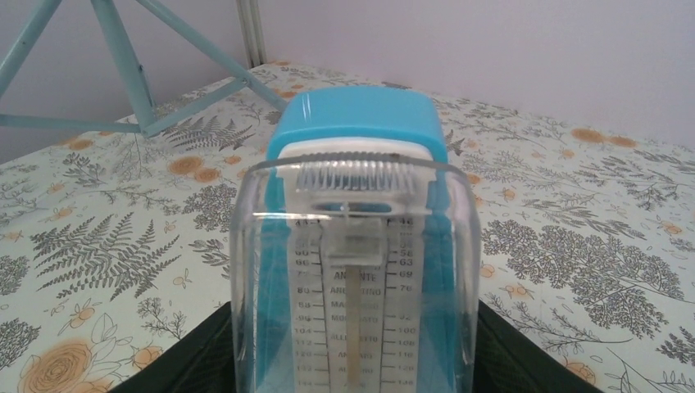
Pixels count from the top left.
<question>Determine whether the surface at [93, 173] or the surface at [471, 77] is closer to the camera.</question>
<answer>Of the surface at [93, 173] and the surface at [471, 77], the camera is closer to the surface at [93, 173].</answer>
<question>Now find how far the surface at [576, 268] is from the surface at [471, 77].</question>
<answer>The distance from the surface at [471, 77] to the surface at [576, 268] is 0.362 metres.</answer>
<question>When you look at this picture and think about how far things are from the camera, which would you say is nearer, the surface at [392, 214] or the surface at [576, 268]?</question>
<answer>Comparing the surface at [392, 214] with the surface at [576, 268], the nearer to the camera is the surface at [392, 214].</answer>
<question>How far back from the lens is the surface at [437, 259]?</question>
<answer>Looking through the camera, the surface at [437, 259] is about 0.064 metres away.</answer>
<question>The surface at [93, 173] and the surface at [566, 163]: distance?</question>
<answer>A straight line from the surface at [93, 173] to the surface at [566, 163] would be 0.570 metres long.</answer>
